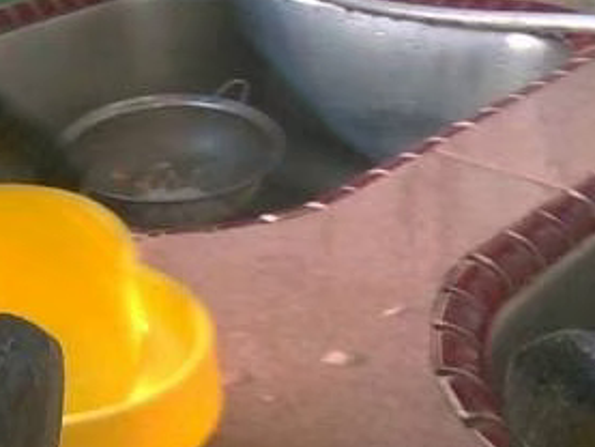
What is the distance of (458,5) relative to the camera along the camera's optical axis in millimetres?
579

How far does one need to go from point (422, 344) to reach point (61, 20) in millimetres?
524

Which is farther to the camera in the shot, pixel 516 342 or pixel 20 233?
pixel 516 342

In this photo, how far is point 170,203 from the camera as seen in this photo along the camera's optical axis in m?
0.684

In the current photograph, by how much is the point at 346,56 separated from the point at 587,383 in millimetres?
580

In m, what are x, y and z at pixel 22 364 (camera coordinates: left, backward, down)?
(0.029, -0.087, 0.015)

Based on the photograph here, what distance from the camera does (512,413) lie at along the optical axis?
105 mm

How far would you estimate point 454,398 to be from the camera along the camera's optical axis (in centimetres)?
23.9

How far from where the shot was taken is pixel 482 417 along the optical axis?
0.232 m

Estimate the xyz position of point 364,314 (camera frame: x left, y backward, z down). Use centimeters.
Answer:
(-2.1, -27.5, 2.9)

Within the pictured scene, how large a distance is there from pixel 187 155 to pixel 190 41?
0.310 ft

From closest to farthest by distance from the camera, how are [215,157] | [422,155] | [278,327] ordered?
[278,327]
[422,155]
[215,157]

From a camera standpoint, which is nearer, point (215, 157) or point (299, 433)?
point (299, 433)

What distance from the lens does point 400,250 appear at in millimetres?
308

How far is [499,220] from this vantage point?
1.067ft

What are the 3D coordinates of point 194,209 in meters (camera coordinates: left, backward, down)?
(0.079, -0.663, -0.011)

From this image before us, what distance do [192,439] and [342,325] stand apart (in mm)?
115

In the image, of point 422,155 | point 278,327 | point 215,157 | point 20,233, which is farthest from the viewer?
point 215,157

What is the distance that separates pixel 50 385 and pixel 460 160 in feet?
0.964

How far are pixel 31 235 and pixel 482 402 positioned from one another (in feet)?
0.425

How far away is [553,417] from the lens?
91 millimetres

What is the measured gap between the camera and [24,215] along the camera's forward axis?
0.215 metres

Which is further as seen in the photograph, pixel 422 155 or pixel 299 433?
pixel 422 155
